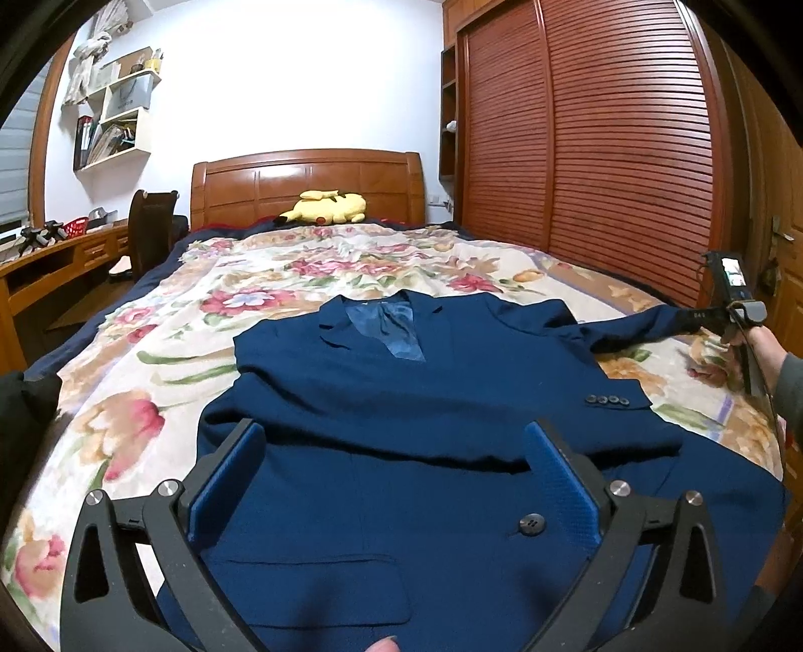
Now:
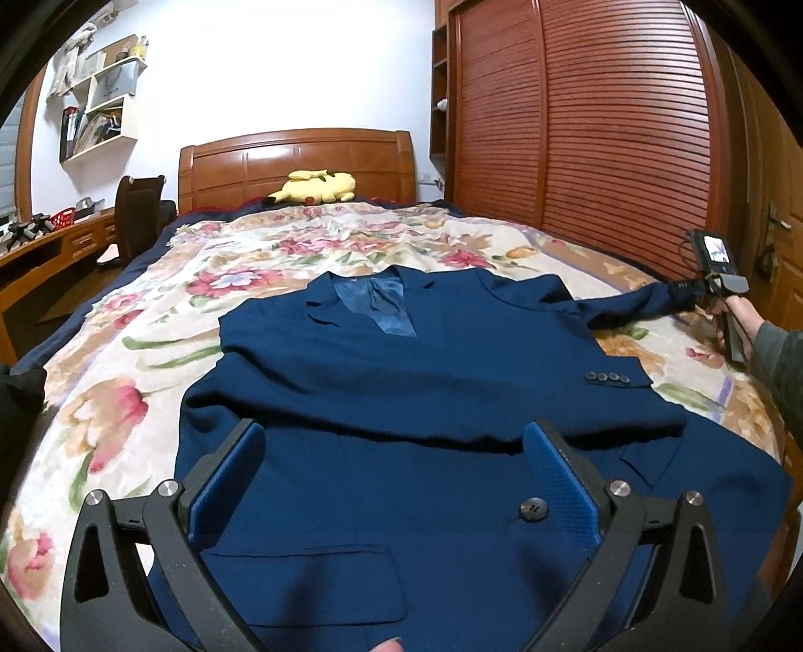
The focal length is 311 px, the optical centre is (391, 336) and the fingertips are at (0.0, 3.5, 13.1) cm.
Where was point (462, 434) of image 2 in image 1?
[466, 454]
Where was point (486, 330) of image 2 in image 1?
[492, 355]
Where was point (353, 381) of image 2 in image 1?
[364, 403]
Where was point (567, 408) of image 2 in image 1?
[567, 429]
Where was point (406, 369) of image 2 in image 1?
[415, 393]
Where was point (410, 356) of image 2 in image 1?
[419, 379]
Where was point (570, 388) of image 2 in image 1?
[570, 410]
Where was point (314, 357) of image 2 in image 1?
[327, 379]
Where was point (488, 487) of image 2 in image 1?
[490, 503]
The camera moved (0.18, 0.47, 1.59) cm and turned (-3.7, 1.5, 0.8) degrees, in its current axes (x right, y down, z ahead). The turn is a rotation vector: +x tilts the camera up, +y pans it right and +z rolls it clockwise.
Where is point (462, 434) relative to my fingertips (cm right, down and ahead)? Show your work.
Match in image 1: (466, 454)
Lens distortion: small
Corrected for the turn = (466, 454) rotated by (3.7, -1.5, -0.8) degrees = (457, 430)
Parallax in x = 457 - 462 = -5 px, too small to triangulate
Depth by eye ~ 21.7 cm
Right of the camera ~ 5.2 cm
Down from the camera ~ 7.2 cm
Offset = (right, down, depth) - fingertips = (5.2, 7.2, 21.7) - (0.0, 3.5, 13.1) = (5.2, 3.7, 8.6) cm
Is that point where the fingertips would close? no
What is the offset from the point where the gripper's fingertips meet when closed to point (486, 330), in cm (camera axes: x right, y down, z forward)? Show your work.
Match in image 1: (492, 355)
Lens distortion: small
Corrected for the turn = (492, 355) rotated by (3.7, -1.5, -0.8) degrees = (483, 333)
Parallax in x = 483 - 486 = -3 px, too small to triangulate
Depth by eye ~ 36.9 cm
Right of the camera ~ 11.7 cm
Down from the camera ~ -0.8 cm
Offset = (right, down, depth) - fingertips = (11.7, -0.8, 36.9) - (0.0, 3.5, 13.1) = (11.7, -4.3, 23.8) cm
Is that point where the fingertips would close? no
